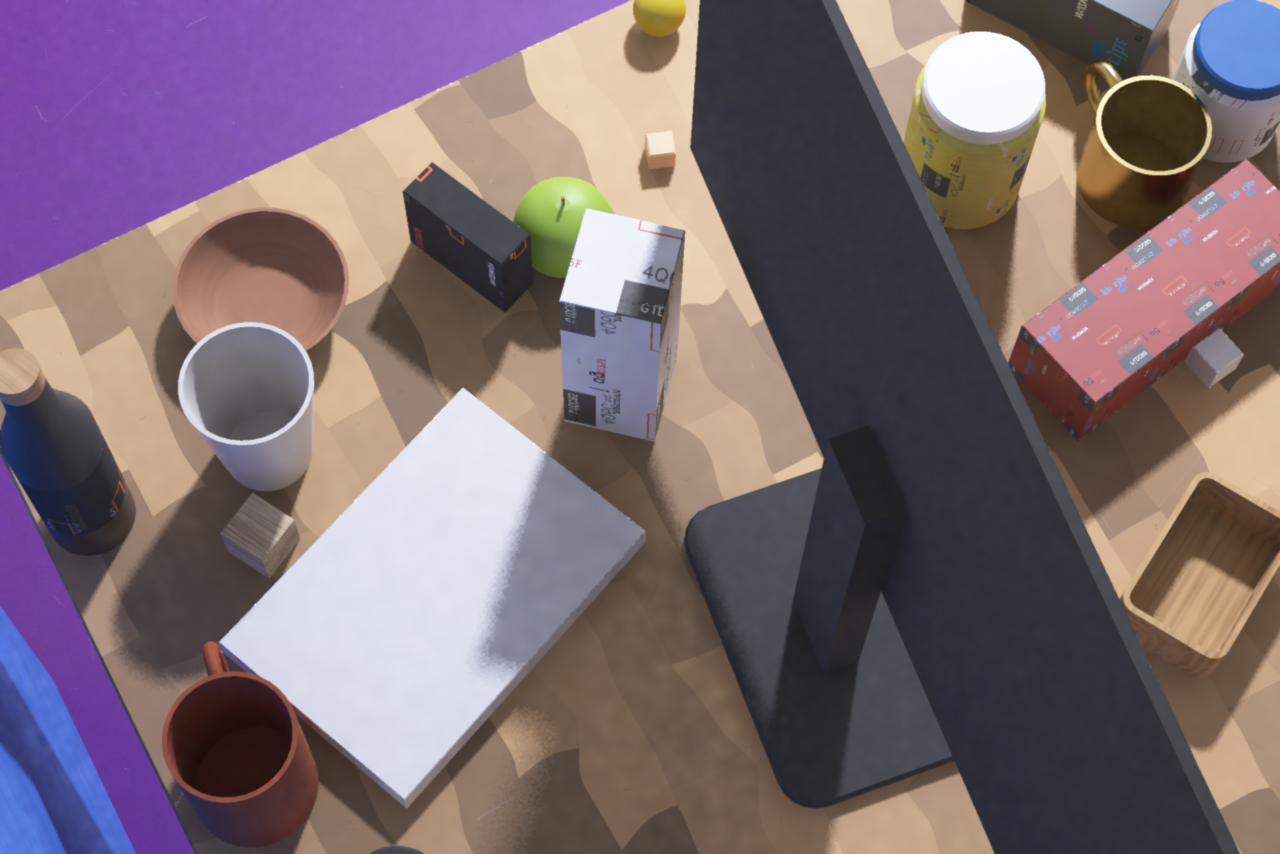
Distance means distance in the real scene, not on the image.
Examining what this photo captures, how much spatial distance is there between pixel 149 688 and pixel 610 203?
47.5 centimetres

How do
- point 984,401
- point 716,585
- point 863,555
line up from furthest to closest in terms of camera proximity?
1. point 716,585
2. point 863,555
3. point 984,401

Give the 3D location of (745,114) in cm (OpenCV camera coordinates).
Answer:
(6.2, -18.4, 138.1)

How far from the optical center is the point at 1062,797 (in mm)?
1195

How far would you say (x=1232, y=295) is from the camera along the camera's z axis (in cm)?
160.6

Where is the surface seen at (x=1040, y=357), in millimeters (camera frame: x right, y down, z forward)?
(272, -47, 1600)

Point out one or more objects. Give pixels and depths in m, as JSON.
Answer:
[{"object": "cube", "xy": [260, 535], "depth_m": 1.558}, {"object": "bowl", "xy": [262, 276], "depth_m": 1.670}]

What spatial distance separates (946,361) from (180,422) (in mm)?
671

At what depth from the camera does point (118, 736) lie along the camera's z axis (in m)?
2.308

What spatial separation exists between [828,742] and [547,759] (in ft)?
0.602

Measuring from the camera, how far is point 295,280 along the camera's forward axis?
1669 mm

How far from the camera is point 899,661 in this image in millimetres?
1555

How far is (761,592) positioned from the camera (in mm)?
1573

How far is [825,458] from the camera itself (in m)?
1.346

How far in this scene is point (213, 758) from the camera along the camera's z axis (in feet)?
5.015

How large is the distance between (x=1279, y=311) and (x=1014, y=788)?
0.544m

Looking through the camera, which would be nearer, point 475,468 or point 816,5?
point 816,5

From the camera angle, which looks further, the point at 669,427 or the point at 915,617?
the point at 669,427
